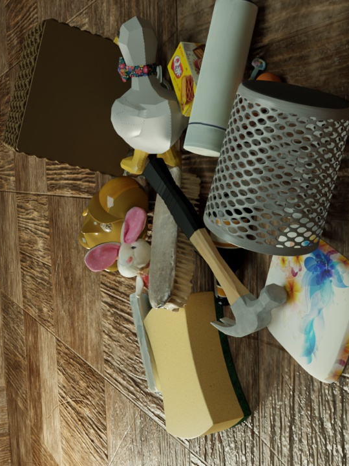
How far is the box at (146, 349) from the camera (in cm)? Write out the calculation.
Opposite edges: (138, 294), (155, 392)
Actual size across the line of sight ≈ 21.1 cm
Size in the image = √((155 - 138)² + (392 - 294)²) = 99 px
Focal length ≈ 590 px
Depth = focal length × actual size / size in the image = 590 × 21.1 / 99 = 125.7 cm
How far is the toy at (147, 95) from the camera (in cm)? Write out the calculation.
Opposite edges: (135, 16), (167, 165)
Actual size across the line of sight ≈ 26.9 cm
Size in the image = √((167 - 135)² + (165 - 16)²) = 152 px
Depth = focal length × actual size / size in the image = 590 × 26.9 / 152 = 104.4 cm
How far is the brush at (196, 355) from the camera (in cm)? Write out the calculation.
Opposite edges: (190, 294), (228, 428)
Actual size across the line of sight ≈ 25.6 cm
Size in the image = √((228 - 190)² + (428 - 294)²) = 139 px
Depth = focal length × actual size / size in the image = 590 × 25.6 / 139 = 108.7 cm
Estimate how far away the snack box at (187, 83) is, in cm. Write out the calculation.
Opposite edges: (200, 43), (184, 115)
Actual size across the line of sight ≈ 12.1 cm
Size in the image = √((200 - 184)² + (115 - 43)²) = 74 px
Depth = focal length × actual size / size in the image = 590 × 12.1 / 74 = 96.5 cm
